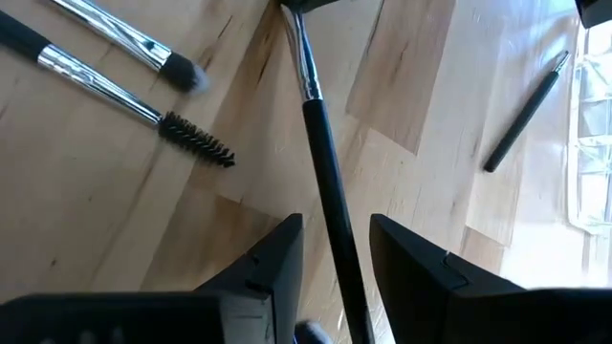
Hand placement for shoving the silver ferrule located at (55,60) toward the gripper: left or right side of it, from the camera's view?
left

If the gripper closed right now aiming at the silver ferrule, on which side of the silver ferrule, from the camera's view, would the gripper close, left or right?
right

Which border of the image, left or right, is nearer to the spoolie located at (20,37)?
left

